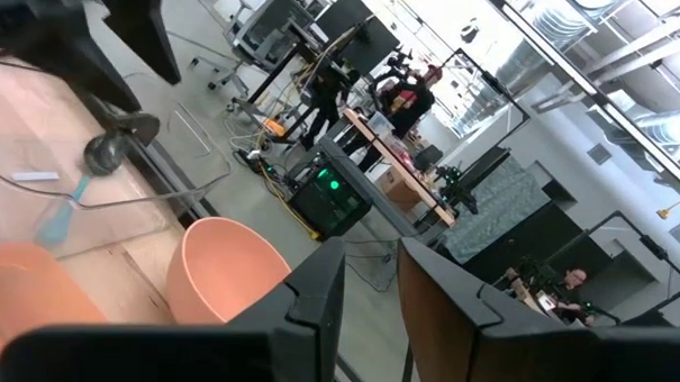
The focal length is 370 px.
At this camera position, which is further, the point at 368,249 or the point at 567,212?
the point at 567,212

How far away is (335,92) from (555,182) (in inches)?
115.34

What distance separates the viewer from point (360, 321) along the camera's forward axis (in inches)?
99.33

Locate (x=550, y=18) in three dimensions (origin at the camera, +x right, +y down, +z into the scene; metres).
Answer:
(2.045, -1.678, 3.544)

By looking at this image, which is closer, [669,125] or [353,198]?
[353,198]

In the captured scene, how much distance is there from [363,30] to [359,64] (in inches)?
10.99

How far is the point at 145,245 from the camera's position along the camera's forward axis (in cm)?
40.5

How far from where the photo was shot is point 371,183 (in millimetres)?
3029

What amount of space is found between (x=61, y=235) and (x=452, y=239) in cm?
550.7

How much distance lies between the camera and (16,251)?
0.247 m

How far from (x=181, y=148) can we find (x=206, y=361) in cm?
53.3

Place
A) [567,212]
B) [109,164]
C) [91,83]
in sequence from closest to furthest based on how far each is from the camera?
[91,83] < [109,164] < [567,212]

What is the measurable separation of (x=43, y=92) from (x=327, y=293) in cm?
55.3

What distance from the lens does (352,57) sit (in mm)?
3177

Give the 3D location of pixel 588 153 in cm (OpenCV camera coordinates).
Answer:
(279.5, -42.4, 411.7)

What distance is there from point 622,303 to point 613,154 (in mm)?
1592

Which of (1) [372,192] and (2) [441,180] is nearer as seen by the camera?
(1) [372,192]

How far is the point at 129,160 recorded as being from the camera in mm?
485

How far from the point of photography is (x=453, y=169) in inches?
137.96

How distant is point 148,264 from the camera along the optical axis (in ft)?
1.280

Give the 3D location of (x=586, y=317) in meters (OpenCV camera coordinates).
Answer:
(2.222, 1.142, 3.308)

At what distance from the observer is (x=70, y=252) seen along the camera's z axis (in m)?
0.331

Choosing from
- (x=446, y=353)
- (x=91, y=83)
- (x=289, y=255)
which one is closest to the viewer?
(x=446, y=353)
